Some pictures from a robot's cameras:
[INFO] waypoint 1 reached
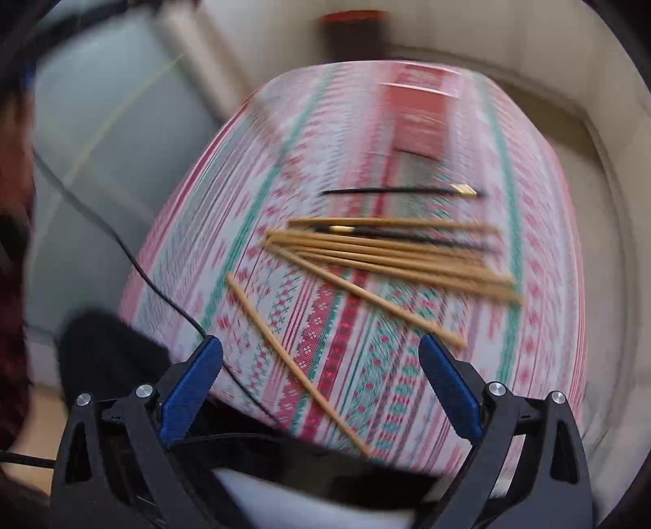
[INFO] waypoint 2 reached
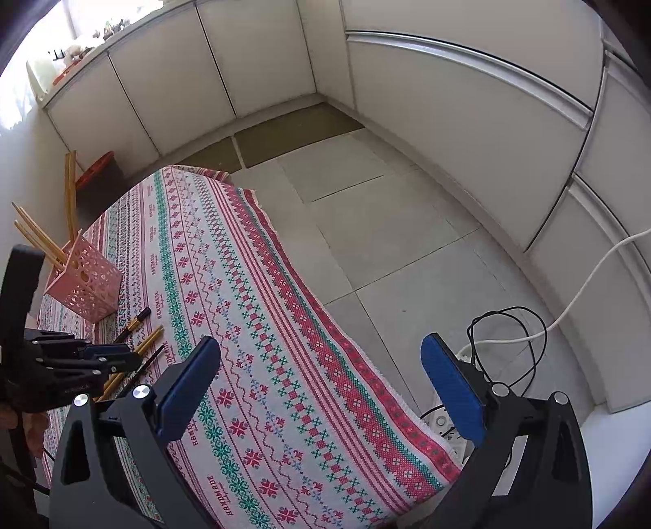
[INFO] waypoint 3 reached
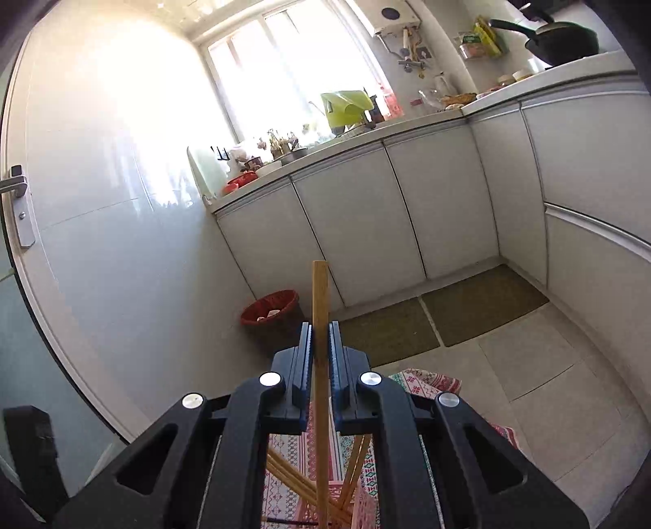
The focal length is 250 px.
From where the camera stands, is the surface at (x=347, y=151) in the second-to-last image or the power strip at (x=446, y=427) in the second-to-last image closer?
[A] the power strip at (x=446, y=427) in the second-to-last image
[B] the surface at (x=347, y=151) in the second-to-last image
A
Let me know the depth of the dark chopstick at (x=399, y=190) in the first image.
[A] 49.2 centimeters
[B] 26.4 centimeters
B
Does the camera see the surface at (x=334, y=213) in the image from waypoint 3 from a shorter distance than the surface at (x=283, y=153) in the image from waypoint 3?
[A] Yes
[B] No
A
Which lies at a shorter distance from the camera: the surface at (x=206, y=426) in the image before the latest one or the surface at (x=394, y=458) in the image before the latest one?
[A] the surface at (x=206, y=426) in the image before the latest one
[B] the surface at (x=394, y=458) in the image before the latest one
B
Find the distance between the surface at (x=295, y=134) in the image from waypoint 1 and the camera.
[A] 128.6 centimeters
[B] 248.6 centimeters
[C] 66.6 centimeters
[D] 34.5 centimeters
D
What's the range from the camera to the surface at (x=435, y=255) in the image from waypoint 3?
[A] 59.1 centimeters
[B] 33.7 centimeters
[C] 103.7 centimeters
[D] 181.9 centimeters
C
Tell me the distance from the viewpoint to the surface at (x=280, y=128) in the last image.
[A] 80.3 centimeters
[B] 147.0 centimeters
B
